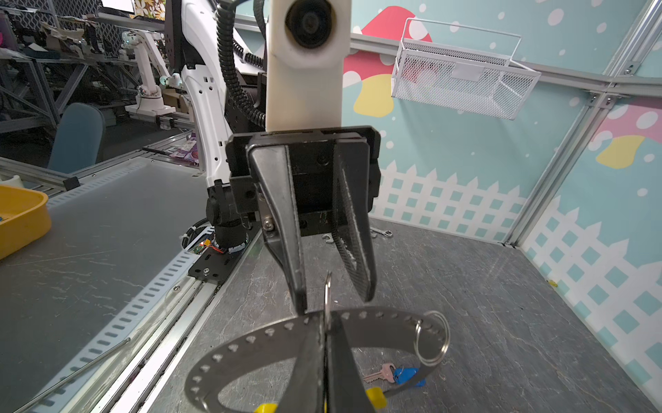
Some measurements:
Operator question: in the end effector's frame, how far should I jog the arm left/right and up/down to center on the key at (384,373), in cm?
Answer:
Move 8.9 centimetres to the right and 27.9 centimetres down.
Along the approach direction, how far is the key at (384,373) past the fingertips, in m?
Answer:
Looks like 0.131 metres.
